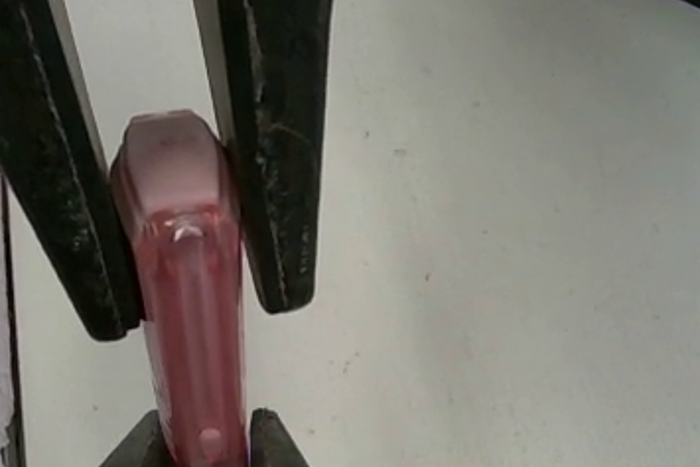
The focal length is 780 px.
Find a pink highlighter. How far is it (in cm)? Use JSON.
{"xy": [170, 176], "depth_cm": 8.3}
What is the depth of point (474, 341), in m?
0.345
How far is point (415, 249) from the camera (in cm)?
36.3
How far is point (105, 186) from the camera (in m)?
0.080
